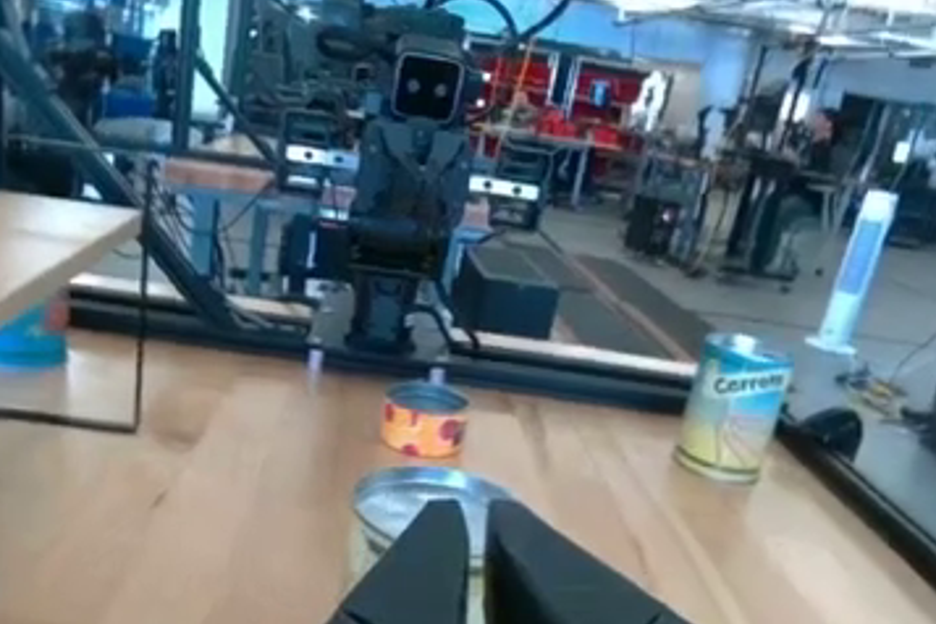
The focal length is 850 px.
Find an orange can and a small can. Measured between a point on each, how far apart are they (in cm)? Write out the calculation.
Orange can: pixel (423, 415), depth ≈ 59.6 cm
Small can: pixel (743, 376), depth ≈ 61.8 cm
Gap across the image ≈ 23.9 cm
Depth gap = 61.8 − 59.6 = 2.2 cm
Total distance = √(gap across the image² + depth gap²) = √(23.9² + 2.2²) = 24.0 cm
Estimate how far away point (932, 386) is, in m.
4.426
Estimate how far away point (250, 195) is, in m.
2.022
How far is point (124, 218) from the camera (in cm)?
48.5
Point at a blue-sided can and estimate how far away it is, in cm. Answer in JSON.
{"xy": [399, 488], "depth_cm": 33.3}
